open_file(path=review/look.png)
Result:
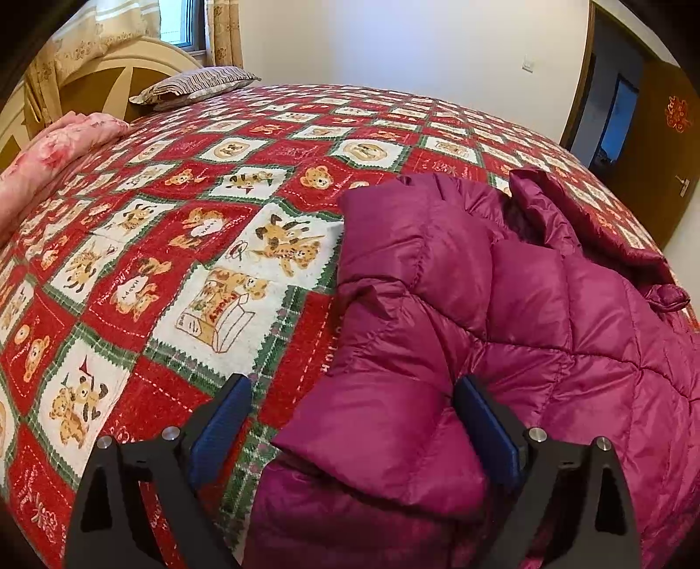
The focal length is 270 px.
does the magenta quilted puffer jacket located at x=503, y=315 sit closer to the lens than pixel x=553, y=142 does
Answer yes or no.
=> Yes.
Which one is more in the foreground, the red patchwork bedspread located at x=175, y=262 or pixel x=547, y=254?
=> Pixel x=547, y=254.
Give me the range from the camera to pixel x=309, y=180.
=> I'd say 0.223 metres.
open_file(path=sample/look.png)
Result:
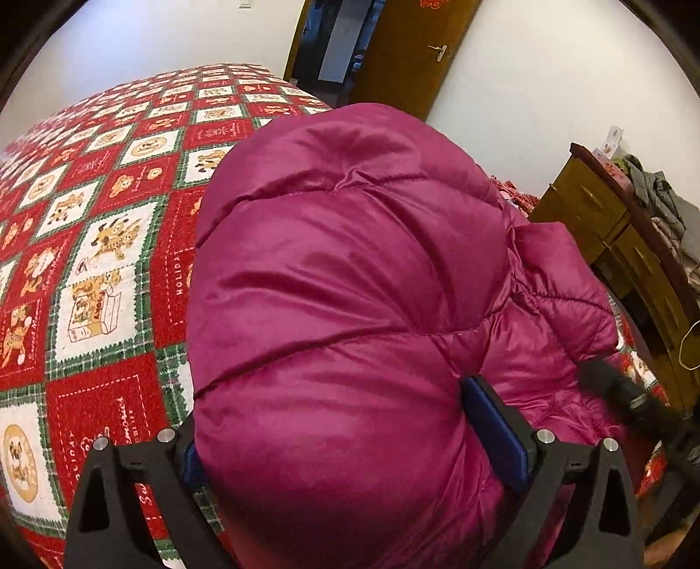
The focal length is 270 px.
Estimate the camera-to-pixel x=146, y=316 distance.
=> That's 0.132 metres.
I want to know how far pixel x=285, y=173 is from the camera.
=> Somewhere near 0.100 metres.
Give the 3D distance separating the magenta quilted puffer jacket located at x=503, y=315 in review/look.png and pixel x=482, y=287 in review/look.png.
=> Straight line: 0.017 metres.
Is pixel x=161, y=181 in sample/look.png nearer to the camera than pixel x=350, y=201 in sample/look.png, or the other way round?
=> Pixel x=350, y=201 in sample/look.png sits closer.
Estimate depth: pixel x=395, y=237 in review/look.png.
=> It's about 0.118 metres away.
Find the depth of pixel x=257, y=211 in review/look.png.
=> Depth: 0.198 metres.
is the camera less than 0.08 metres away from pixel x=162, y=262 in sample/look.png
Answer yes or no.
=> No.
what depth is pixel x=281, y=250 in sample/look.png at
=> 0.084 metres from the camera.
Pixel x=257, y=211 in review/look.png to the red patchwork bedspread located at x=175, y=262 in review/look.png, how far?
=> Around 0.077 metres, point to point.
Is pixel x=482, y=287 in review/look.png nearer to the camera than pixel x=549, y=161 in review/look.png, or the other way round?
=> Pixel x=482, y=287 in review/look.png is closest.
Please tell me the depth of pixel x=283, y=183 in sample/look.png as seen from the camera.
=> About 0.099 metres.
